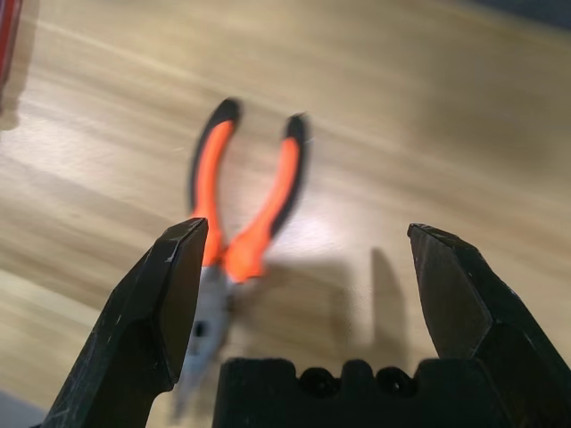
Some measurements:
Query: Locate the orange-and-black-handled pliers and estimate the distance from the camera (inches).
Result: [245, 256], 6.9 in
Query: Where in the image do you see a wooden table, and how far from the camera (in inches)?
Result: [428, 134], 7.4 in
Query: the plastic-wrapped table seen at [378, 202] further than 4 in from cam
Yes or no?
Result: not found
